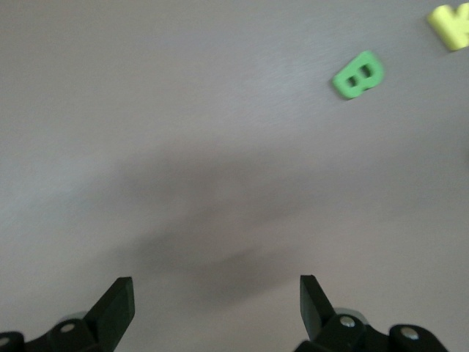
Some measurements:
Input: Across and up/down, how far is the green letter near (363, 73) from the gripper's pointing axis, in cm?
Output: The sideways and vertical offset from the gripper's axis to the green letter near (363, 73) is 10 cm right and 13 cm up.
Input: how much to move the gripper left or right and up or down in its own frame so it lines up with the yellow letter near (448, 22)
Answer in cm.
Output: It's 16 cm right and 16 cm up in the gripper's frame.
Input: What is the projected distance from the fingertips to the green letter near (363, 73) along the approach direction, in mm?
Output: Roughly 54 mm ahead of the tips.
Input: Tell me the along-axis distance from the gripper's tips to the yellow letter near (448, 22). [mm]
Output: That'd be 50 mm.
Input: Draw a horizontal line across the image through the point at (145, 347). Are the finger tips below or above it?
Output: The finger tips appear above the point at (145, 347) in the image.
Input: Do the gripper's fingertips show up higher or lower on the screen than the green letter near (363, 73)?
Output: The gripper's fingertips are lower in the image.
